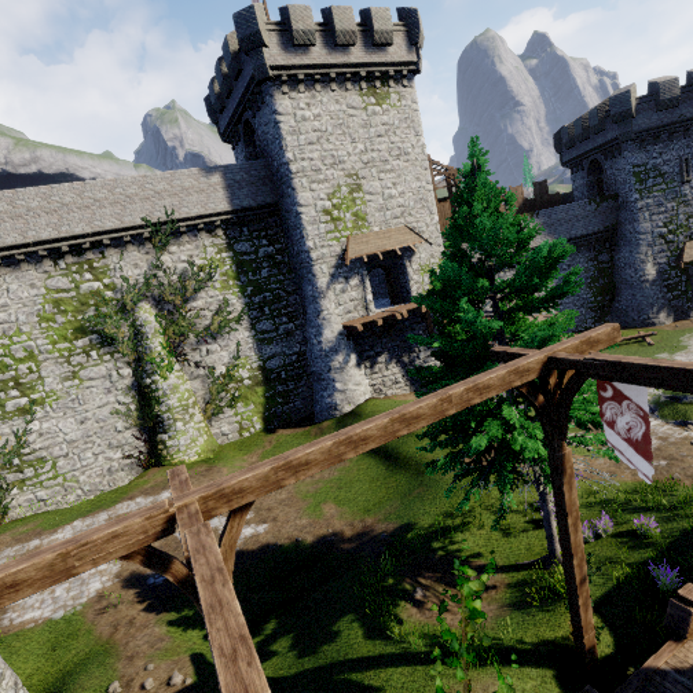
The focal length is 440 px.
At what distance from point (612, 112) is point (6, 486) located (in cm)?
4456

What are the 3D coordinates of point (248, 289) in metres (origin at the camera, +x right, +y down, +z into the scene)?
(-6.14, -3.56, 27.43)

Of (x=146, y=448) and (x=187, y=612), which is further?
(x=146, y=448)

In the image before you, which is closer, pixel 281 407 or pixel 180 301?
pixel 180 301

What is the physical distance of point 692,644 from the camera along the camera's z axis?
298 inches

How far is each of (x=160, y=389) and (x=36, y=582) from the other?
70.7 ft

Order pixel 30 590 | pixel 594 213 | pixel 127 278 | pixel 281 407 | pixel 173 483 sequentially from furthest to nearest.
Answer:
pixel 594 213
pixel 281 407
pixel 127 278
pixel 173 483
pixel 30 590

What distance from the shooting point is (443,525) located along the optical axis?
575 inches

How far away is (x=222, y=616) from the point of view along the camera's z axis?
3.11 m

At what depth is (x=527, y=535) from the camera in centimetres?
1363

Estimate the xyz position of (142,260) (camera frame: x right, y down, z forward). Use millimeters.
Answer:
(-11473, -4825, 24722)

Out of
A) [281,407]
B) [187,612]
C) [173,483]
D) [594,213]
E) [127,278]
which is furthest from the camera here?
[594,213]

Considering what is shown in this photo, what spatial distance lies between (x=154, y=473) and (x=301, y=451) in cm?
2164

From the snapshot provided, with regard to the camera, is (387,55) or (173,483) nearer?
(173,483)

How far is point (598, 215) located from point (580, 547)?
33.4 m

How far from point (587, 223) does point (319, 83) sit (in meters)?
22.8

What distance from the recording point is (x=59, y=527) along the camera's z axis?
67.0ft

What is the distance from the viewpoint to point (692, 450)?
1679 centimetres

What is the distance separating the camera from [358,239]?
2692 centimetres

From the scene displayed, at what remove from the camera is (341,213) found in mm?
26532

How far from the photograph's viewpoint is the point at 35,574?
14.6 ft

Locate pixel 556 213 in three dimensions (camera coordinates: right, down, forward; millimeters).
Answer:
(15942, -10105, 33721)

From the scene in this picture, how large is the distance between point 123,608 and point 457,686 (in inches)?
444
